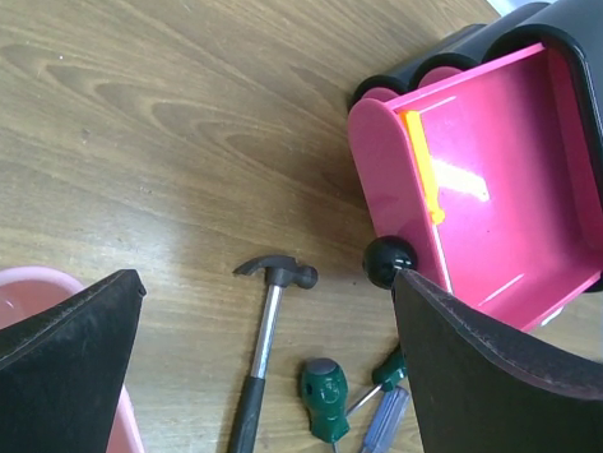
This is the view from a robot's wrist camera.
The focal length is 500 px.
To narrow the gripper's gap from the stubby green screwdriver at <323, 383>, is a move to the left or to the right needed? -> right
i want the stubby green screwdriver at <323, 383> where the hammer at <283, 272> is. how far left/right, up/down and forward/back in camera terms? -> 28 millimeters left, then 80 millimeters up, then 4 millimeters back
